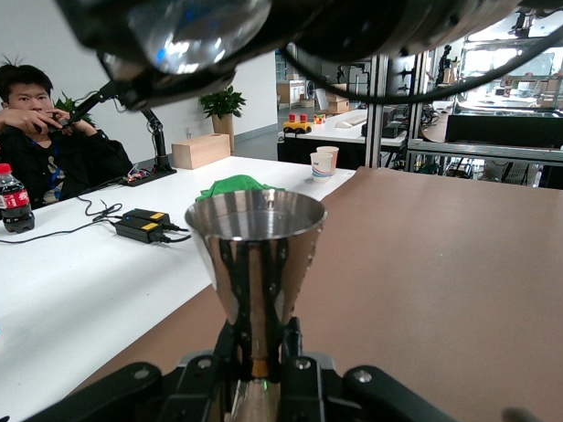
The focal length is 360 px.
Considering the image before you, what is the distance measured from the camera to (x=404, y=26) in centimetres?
19.0

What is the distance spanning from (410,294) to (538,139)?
136.8cm

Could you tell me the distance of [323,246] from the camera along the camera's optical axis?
27.93 inches

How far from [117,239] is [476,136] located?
5.058ft

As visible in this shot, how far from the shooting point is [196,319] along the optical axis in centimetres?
50.7

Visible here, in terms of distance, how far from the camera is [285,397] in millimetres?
93

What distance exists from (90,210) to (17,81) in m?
0.77

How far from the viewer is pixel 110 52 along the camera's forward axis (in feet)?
0.51

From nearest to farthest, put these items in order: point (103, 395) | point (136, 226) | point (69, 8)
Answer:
point (103, 395) → point (69, 8) → point (136, 226)

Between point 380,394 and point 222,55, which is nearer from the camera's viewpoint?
point 380,394

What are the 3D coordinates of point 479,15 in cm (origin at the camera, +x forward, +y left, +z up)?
(20.9, -11.7, 11.6)

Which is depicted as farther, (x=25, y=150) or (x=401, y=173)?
(x=25, y=150)

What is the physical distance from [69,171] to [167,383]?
5.173 feet

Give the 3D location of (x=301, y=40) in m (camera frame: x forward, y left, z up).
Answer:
(0.206, -0.011, 0.099)

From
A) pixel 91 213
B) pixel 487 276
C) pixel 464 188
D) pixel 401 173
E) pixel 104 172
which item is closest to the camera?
pixel 487 276

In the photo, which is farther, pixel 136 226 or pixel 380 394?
pixel 136 226

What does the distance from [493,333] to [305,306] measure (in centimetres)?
25.6

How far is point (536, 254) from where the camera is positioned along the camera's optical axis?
65.5cm

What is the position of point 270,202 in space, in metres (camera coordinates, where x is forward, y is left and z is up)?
(0.140, 0.004, 0.003)

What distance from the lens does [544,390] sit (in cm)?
38.0

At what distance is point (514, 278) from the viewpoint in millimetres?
583

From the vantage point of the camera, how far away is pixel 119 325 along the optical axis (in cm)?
50.8

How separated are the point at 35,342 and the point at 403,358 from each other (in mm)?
492
